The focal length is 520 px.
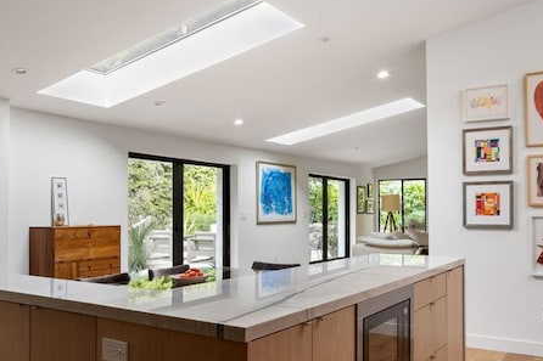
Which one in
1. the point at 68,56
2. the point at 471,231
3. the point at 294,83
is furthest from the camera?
the point at 294,83

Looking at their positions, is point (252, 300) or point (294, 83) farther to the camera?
point (294, 83)

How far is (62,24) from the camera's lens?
3.41 m

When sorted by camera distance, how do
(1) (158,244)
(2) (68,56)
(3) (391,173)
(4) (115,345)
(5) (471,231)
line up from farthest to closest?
(3) (391,173) → (1) (158,244) → (5) (471,231) → (2) (68,56) → (4) (115,345)

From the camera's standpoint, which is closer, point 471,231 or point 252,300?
point 252,300

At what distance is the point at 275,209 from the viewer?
30.3 ft

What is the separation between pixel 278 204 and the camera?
931 cm

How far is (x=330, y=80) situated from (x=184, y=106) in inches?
63.4

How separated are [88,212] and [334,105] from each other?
327 cm

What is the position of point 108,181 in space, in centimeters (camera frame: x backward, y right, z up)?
(-616, -196, -1)

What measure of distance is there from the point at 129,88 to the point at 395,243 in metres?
5.42

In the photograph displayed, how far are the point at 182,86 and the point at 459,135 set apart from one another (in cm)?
261

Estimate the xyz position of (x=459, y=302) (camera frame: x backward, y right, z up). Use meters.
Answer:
(-3.45, 1.21, -0.79)

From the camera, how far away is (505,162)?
4538 mm

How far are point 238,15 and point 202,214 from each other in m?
4.03

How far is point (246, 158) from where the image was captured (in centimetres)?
861

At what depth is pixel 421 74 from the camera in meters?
5.94

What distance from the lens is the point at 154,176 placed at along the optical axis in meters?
7.04

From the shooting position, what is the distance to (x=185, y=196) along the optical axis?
24.7ft

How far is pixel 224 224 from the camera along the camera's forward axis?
27.3 feet

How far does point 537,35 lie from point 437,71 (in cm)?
81

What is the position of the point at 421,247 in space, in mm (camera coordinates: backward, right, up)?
(-8765, 2457, -1104)
